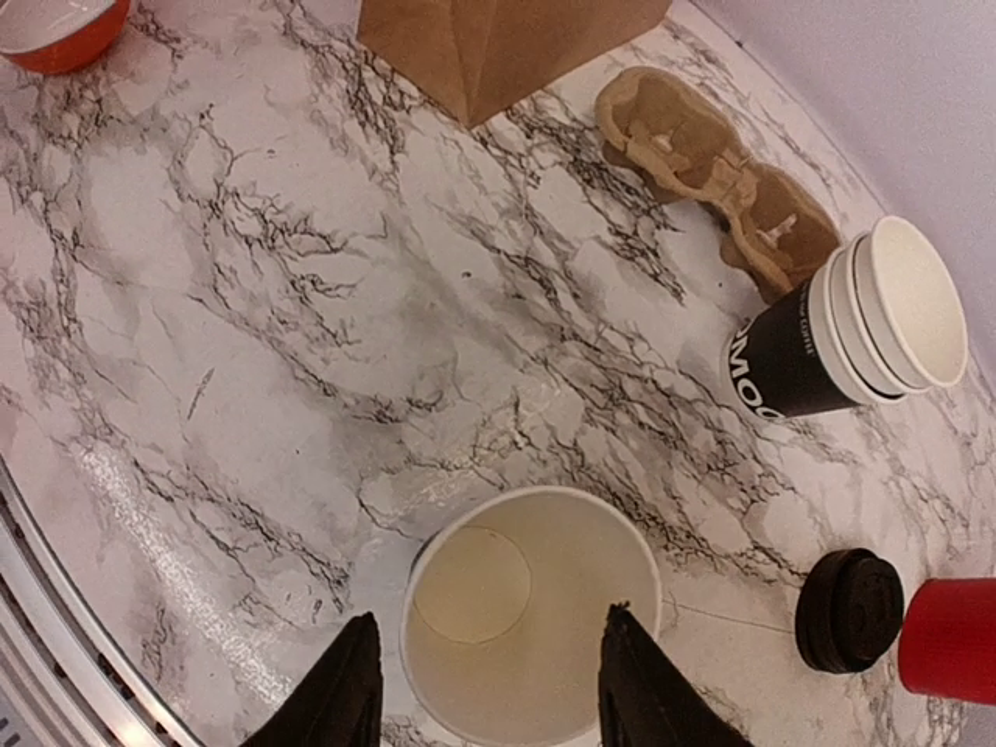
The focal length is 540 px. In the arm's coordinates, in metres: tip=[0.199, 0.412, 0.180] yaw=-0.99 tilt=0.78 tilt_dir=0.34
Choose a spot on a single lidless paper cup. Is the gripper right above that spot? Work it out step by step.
Single lidless paper cup: at (529, 632)
Spot straight below the gripper: (410, 572)
Error right in the picture ≈ 0.053 m
Error up in the picture ≈ -0.028 m
Picture right, in the arm's axes = (cos(yaw), sin(yaw)) = (cos(-0.99), sin(-0.99)) = (0.549, -0.836)
Picture up, in the arm's axes = (-sin(yaw), cos(yaw)) = (0.836, 0.549)
Move = error right · picture right + error up · picture up = 0.053 · (0.549, -0.836) + (-0.028) · (0.836, 0.549) = (0.006, -0.060) m
New position = tip + move = (0.199, 0.412) + (0.006, -0.060) = (0.205, 0.352) m
Distance to move = √(0.006² + (-0.060)²) = 0.060 m
Lined up (within 0.02 m)? 0.060 ≥ 0.02, so no
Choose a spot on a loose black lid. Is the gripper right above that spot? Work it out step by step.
Loose black lid: at (852, 609)
Spot straight below the gripper: (410, 572)
Error right in the picture ≈ 0.275 m
Error up in the picture ≈ -0.050 m
Picture right, in the arm's axes = (cos(yaw), sin(yaw)) = (cos(-0.99), sin(-0.99)) = (0.549, -0.836)
Picture up, in the arm's axes = (-sin(yaw), cos(yaw)) = (0.836, 0.549)
Move = error right · picture right + error up · picture up = 0.275 · (0.549, -0.836) + (-0.050) · (0.836, 0.549) = (0.109, -0.257) m
New position = tip + move = (0.199, 0.412) + (0.109, -0.257) = (0.308, 0.155) m
Distance to move = √(0.109² + (-0.257)²) = 0.279 m
Lined up (within 0.02 m)? 0.279 ≥ 0.02, so no
